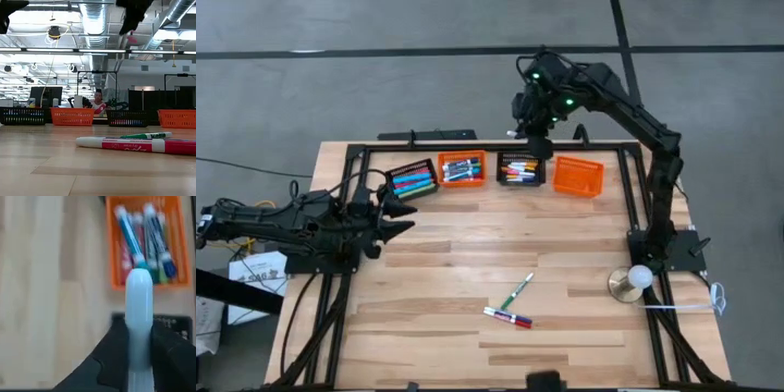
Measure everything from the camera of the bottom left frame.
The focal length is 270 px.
> Report the depth value at the pink-and-white marker seen at (138,333). Report lengths in inches.
4.0 inches or so.
> Which one is deeper in the image, point (144,270) or point (17,330)?
It would be point (17,330).
> Which sits further from the lens, point (34,213) or point (110,338)?
Farther: point (34,213)
> how far away is point (127,234) from the camera in this shot
Report lengths in inches.
That's 16.2 inches.
> I want to know how far point (36,273) is from the camera. Report lengths in inches.
17.1 inches from the camera.
> how far away is point (127,234) from the pink-and-white marker seen at (138,333)
Report lengths in inches.
13.0 inches or so.
